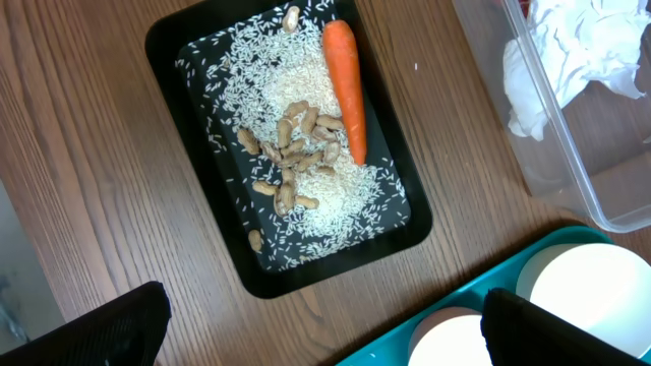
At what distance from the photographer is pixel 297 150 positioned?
1.072 ft

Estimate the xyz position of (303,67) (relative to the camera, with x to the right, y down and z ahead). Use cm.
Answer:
(-2.2, -11.4, 32.2)

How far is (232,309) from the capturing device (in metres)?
0.348

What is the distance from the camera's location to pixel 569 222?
1.111ft

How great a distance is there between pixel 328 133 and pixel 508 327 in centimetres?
26.1

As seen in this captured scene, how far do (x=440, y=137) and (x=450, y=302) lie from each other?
170 mm

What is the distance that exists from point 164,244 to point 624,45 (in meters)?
0.466

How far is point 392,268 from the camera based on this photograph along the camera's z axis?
34.4 centimetres

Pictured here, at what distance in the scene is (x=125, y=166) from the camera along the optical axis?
0.335 metres

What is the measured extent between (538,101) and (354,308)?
10.06 inches

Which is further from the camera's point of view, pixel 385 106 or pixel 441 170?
pixel 441 170

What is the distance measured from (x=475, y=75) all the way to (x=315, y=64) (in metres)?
0.159

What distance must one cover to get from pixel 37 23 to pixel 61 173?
5.86 inches

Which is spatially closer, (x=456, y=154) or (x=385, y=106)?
(x=385, y=106)

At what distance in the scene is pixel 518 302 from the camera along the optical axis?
81mm

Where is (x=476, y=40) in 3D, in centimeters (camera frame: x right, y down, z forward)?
(14.2, -13.6, 31.1)

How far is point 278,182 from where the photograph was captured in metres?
0.332

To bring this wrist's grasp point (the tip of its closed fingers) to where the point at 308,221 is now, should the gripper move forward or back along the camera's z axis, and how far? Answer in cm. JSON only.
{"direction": "forward", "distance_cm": 24.0}

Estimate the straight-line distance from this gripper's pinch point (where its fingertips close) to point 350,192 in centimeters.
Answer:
23.9

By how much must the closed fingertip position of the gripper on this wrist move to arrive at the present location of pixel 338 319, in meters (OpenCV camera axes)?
(0.013, 0.110, 0.253)

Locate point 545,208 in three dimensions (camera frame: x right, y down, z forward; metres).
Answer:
(0.226, 0.026, 0.338)

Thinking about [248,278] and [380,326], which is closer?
[248,278]

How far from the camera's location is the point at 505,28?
0.258 m

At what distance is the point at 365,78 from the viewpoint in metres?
0.316

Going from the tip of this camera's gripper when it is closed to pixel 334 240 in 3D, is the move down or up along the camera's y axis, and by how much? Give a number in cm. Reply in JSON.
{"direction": "down", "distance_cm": 2.4}
